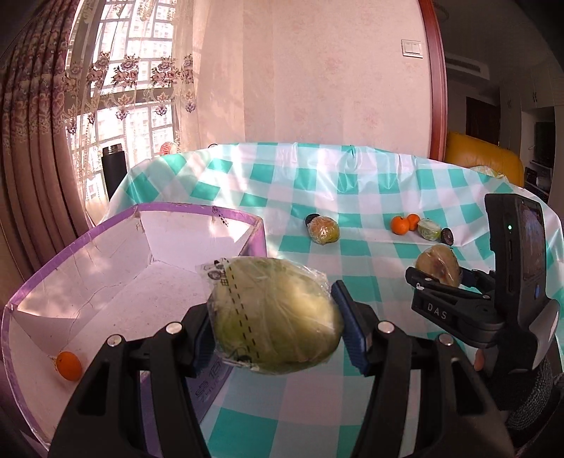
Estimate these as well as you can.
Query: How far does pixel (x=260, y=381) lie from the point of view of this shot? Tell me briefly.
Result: About 0.182 m from the camera.
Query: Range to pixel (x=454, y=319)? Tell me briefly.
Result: It's roughly 0.106 m from the lens.
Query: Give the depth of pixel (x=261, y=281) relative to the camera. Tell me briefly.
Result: It's about 0.089 m away.
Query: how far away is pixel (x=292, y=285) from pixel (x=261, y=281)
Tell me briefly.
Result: Roughly 0.013 m in a straight line.
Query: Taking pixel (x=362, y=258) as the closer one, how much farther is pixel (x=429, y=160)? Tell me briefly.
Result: By about 0.102 m.
